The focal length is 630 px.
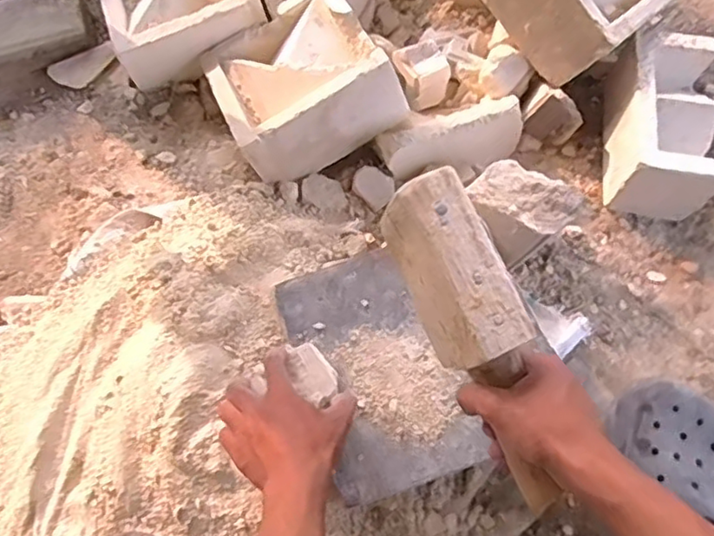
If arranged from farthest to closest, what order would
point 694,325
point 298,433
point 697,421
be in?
point 694,325
point 697,421
point 298,433

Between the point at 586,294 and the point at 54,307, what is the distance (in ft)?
2.000

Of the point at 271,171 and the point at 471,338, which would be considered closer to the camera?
the point at 471,338

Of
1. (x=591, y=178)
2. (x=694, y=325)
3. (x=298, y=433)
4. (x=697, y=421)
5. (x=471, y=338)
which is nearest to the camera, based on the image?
(x=471, y=338)

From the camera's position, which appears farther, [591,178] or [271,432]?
[591,178]

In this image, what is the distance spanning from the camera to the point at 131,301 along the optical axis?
672 millimetres

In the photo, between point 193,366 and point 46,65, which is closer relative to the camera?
point 193,366

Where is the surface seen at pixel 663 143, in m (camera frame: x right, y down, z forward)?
(0.347, -0.141, 0.736)

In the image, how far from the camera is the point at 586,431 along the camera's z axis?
1.412ft

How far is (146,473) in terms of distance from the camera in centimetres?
57.9

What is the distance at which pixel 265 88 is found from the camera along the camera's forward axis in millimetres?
779

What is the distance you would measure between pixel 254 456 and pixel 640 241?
0.532 m

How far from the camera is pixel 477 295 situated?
44.9 centimetres

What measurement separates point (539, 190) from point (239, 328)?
1.161 ft

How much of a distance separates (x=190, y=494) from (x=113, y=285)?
0.251m

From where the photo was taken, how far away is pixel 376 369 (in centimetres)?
62.7

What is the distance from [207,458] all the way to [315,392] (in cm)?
12.2

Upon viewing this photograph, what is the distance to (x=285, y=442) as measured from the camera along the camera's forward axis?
1.644 feet

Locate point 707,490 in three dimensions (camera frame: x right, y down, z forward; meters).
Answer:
(0.311, 0.198, 0.571)

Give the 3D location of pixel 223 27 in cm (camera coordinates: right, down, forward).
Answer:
(-16.9, -30.4, 79.1)

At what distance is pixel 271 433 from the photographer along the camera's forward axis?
51.5 centimetres

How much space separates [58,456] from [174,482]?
11.9 cm

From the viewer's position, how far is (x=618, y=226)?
0.779 metres
